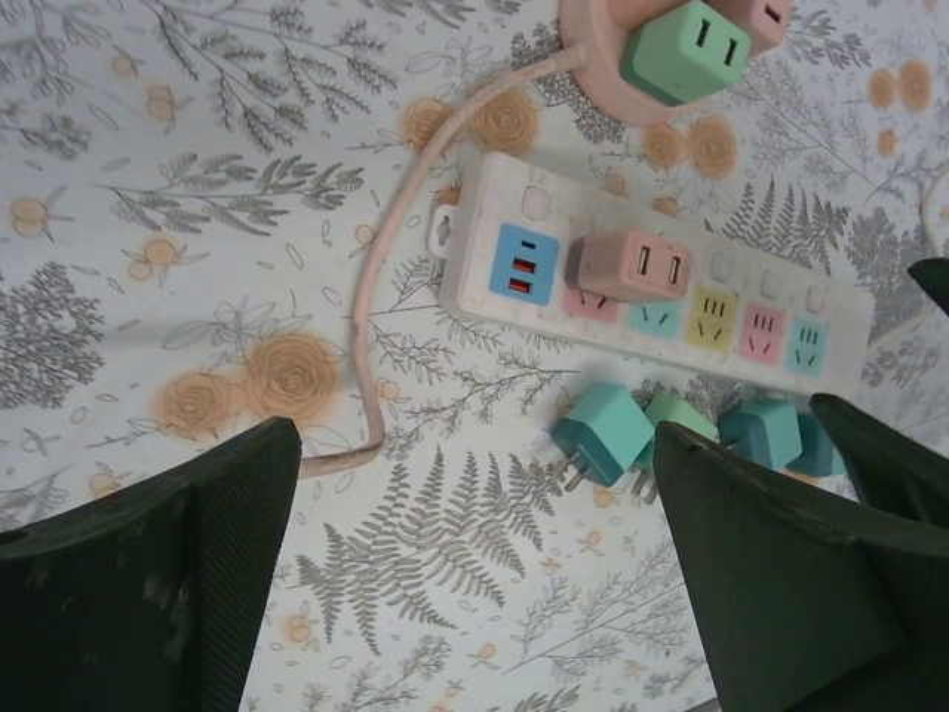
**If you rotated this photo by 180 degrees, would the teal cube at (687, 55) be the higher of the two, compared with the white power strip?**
No

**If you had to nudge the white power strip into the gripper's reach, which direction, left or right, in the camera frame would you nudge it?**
Left

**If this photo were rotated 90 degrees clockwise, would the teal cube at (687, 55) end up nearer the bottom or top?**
Bottom

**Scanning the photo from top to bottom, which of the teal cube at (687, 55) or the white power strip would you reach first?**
The teal cube

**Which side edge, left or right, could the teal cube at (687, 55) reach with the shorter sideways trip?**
Right

